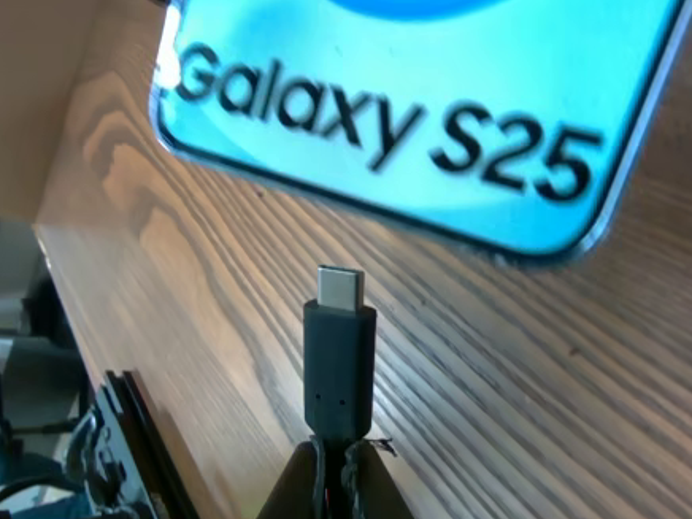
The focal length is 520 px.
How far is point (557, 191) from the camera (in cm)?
6.1
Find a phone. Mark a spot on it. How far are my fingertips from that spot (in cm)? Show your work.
Where the fingertips would meet: pixel (337, 466), depth ≈ 9.5 cm
Phone: pixel (440, 110), depth ≈ 6.6 cm
Ahead = object depth − fingertip depth = 6.6 − 9.5 = -2.9 cm
Right of the fingertips ≈ 1.3 cm
Down from the fingertips ≈ -5.6 cm
Total distance = √(ahead² + right² + down²) = √((-2.9)² + 1.3² + (-5.6)²) = 6.4 cm
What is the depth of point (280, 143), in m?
0.075
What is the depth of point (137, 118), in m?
0.461
